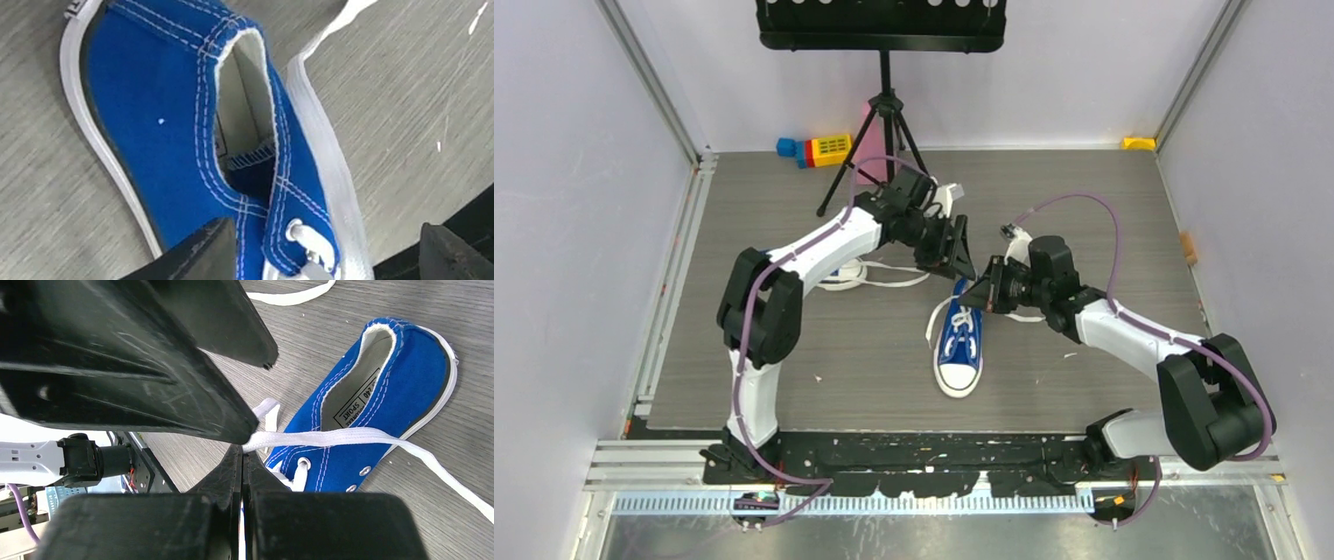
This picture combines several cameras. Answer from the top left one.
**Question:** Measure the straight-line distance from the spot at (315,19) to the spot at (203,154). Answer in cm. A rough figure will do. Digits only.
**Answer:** 12

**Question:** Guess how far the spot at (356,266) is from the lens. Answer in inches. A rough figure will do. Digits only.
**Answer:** 7

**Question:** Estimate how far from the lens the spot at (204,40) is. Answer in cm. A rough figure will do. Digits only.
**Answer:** 16

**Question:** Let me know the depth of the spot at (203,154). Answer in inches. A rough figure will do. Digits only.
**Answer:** 7

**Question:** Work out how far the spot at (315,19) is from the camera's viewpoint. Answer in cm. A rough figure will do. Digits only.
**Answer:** 27

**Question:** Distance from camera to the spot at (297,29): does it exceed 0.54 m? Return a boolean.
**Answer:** False

